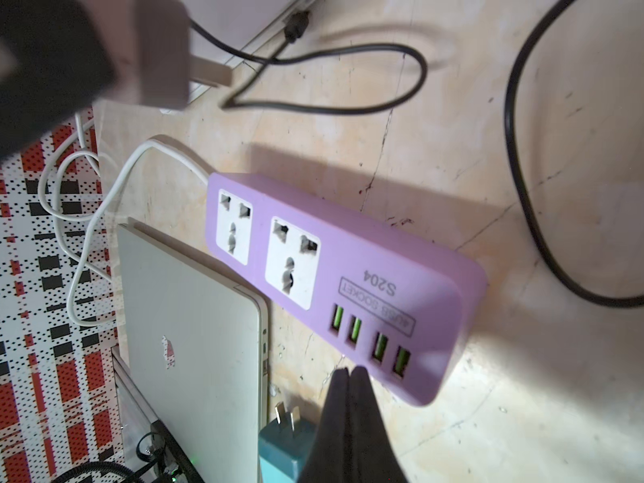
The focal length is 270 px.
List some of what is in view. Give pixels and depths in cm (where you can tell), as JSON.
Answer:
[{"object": "charger", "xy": [159, 54]}, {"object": "purple power strip", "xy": [335, 259], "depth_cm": 11.1}]

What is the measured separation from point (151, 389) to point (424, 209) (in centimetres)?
42.3

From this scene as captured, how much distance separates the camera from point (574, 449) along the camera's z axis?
0.290 feet

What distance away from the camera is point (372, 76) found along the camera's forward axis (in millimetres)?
122

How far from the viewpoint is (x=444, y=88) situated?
0.336ft

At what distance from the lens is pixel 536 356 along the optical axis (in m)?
0.093

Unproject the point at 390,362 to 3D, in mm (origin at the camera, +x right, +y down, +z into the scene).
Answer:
(26, 42, 99)

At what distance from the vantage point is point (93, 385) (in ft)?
1.813

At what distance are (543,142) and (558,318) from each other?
5.7 centimetres

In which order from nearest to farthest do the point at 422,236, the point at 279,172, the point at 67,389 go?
the point at 422,236 → the point at 279,172 → the point at 67,389

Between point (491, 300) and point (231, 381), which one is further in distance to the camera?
point (231, 381)

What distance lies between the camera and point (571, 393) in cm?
8.7

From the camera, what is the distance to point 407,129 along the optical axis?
11.4 cm

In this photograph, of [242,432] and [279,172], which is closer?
[279,172]

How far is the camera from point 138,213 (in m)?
0.359

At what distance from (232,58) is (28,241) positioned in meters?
0.487

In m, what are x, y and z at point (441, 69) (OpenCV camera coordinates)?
(0.048, -0.064, 0.102)

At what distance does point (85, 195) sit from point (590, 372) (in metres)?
0.639
